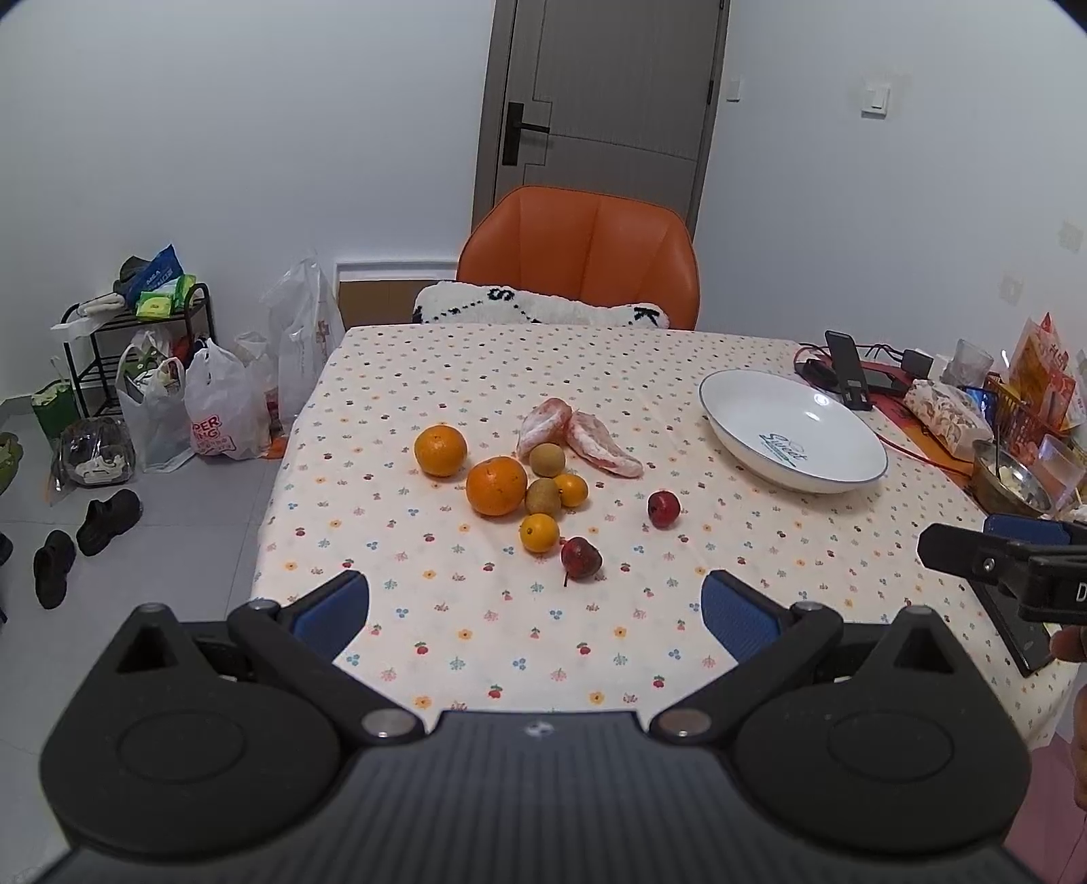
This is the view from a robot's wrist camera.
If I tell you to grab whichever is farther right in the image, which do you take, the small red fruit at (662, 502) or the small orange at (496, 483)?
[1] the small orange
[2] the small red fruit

2

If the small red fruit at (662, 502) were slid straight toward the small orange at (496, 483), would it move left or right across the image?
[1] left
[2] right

1

